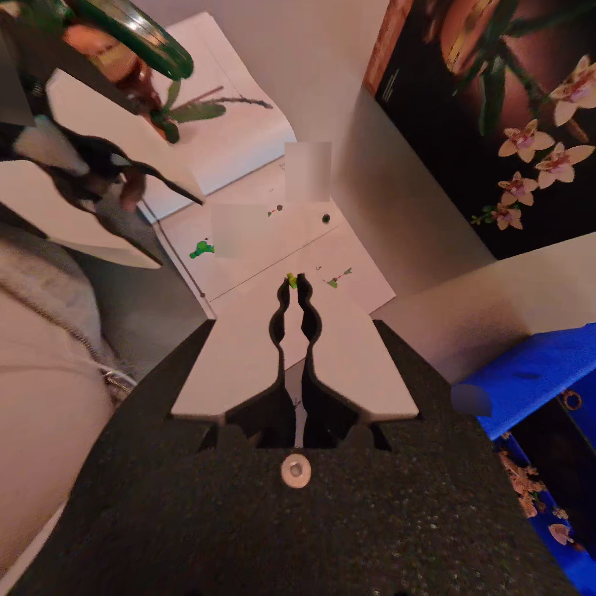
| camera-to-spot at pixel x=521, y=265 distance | 28 centimetres. |
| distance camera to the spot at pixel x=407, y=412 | 6 centimetres. |
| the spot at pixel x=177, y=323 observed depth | 24 centimetres. |
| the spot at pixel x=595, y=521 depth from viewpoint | 20 centimetres. |
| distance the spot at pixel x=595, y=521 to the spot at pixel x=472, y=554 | 30 centimetres. |
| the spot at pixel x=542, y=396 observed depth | 16 centimetres. |
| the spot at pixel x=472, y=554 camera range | 4 centimetres. |
